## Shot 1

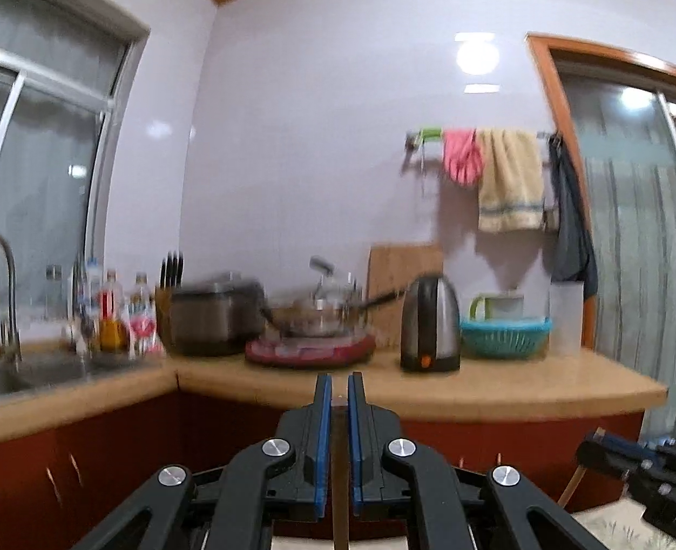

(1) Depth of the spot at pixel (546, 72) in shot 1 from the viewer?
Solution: 0.96 metres
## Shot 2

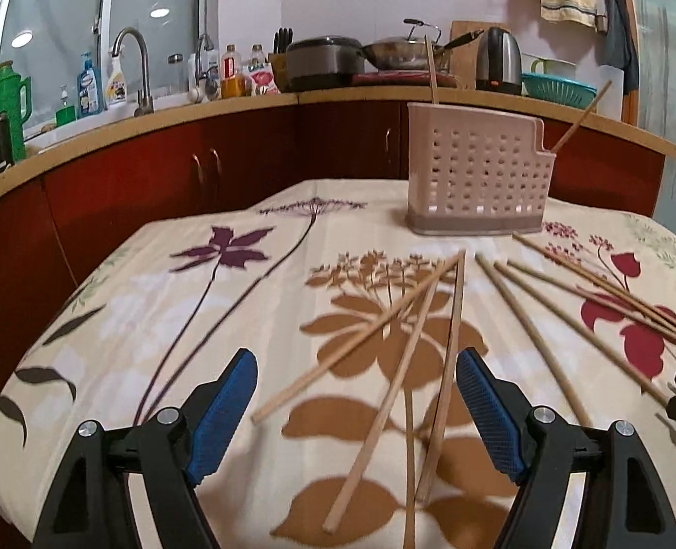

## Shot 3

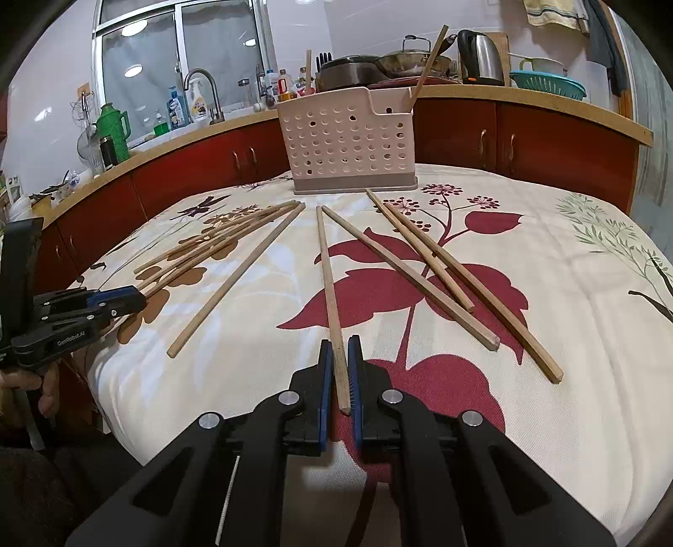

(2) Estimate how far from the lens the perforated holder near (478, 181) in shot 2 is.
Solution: 0.30 metres
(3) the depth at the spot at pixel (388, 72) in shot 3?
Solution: 0.77 metres
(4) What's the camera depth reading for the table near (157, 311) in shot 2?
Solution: 0.24 metres
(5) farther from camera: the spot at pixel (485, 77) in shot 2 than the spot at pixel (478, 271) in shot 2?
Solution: yes
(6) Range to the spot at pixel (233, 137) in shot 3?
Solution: 0.74 metres
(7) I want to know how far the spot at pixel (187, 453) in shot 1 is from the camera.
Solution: 0.74 metres
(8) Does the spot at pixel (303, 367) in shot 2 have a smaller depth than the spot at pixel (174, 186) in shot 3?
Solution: yes
